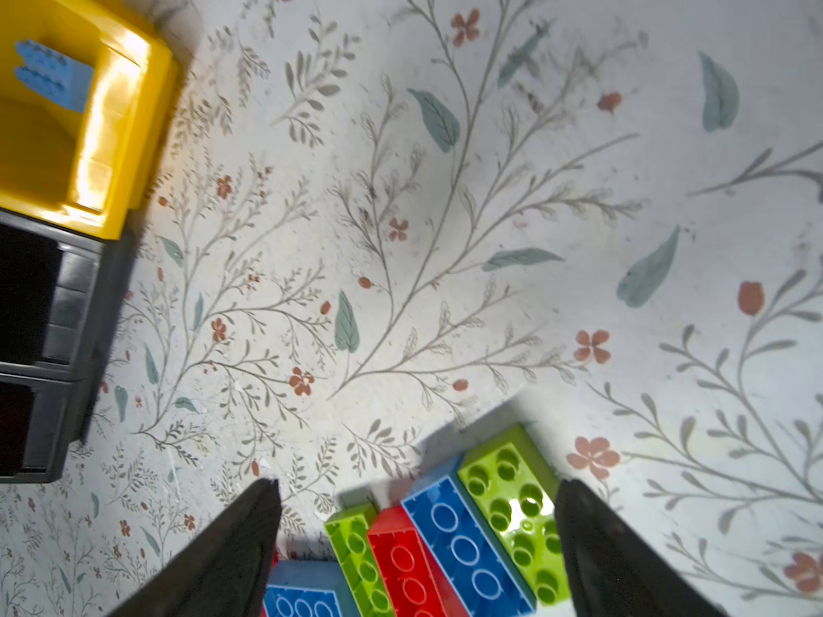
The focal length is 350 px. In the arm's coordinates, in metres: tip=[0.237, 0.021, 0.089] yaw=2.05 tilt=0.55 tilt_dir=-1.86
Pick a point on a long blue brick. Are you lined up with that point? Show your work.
Long blue brick: pixel (452, 525)
Spot straight below the gripper: (491, 399)
Error right in the image ≈ -0.012 m
Error up in the image ≈ -0.052 m
Image right, in the arm's axes = (cos(yaw), sin(yaw)) = (cos(2.05), sin(2.05)) = (-0.461, 0.887)
Image up, in the arm's axes = (-sin(yaw), cos(yaw)) = (-0.887, -0.461)
Move = error right × image right + error up × image up = -0.012 × (-0.461, 0.887) + (-0.052) × (-0.887, -0.461) = (0.052, 0.013) m
New position = tip + move = (0.237, 0.021) + (0.052, 0.013) = (0.289, 0.034) m
Distance to move = √(0.052² + 0.013²) = 0.054 m
Lined up (within 0.02 m)? 0.054 ≥ 0.02, so no
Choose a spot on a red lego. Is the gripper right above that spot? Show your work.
Red lego: pixel (417, 585)
Spot straight below the gripper: (491, 399)
Error right in the image ≈ -0.032 m
Error up in the image ≈ -0.089 m
Image right, in the arm's axes = (cos(yaw), sin(yaw)) = (cos(2.05), sin(2.05)) = (-0.461, 0.887)
Image up, in the arm's axes = (-sin(yaw), cos(yaw)) = (-0.887, -0.461)
Move = error right × image right + error up × image up = -0.032 × (-0.461, 0.887) + (-0.089) × (-0.887, -0.461) = (0.094, 0.013) m
New position = tip + move = (0.237, 0.021) + (0.094, 0.013) = (0.331, 0.034) m
Distance to move = √(0.094² + 0.013²) = 0.095 m
Lined up (within 0.02 m)? 0.095 ≥ 0.02, so no
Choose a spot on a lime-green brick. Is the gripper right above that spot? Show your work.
Lime-green brick: pixel (510, 481)
Spot straight below the gripper: (491, 399)
Error right in the image ≈ 0.013 m
Error up in the image ≈ -0.024 m
Image right, in the arm's axes = (cos(yaw), sin(yaw)) = (cos(2.05), sin(2.05)) = (-0.461, 0.887)
Image up, in the arm's axes = (-sin(yaw), cos(yaw)) = (-0.887, -0.461)
Move = error right × image right + error up × image up = 0.013 × (-0.461, 0.887) + (-0.024) × (-0.887, -0.461) = (0.015, 0.023) m
New position = tip + move = (0.237, 0.021) + (0.015, 0.023) = (0.252, 0.044) m
Distance to move = √(0.015² + 0.023²) = 0.027 m
Lined up (within 0.02 m)? 0.027 ≥ 0.02, so no
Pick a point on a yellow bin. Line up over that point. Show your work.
Yellow bin: pixel (54, 163)
Spot straight below the gripper: (491, 399)
Error right in the image ≈ -0.299 m
Error up in the image ≈ 0.126 m
Image right, in the arm's axes = (cos(yaw), sin(yaw)) = (cos(2.05), sin(2.05)) = (-0.461, 0.887)
Image up, in the arm's axes = (-sin(yaw), cos(yaw)) = (-0.887, -0.461)
Move = error right × image right + error up × image up = -0.299 × (-0.461, 0.887) + 0.126 × (-0.887, -0.461) = (0.026, -0.323) m
New position = tip + move = (0.237, 0.021) + (0.026, -0.323) = (0.263, -0.302) m
Distance to move = √(0.026² + (-0.323)²) = 0.324 m
Lined up to begin with (within 0.02 m)? 0.324 ≥ 0.02, so no
